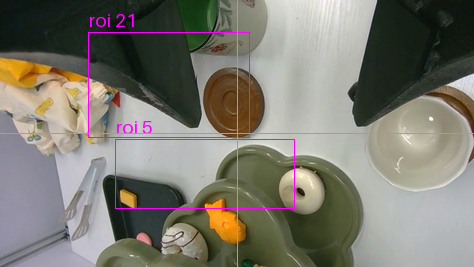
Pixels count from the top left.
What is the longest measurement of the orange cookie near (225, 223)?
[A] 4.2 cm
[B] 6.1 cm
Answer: [B] 6.1 cm
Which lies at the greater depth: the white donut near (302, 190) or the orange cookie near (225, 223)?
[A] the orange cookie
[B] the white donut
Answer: [B] the white donut
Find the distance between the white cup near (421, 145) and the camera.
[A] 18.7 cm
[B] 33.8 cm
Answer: [B] 33.8 cm
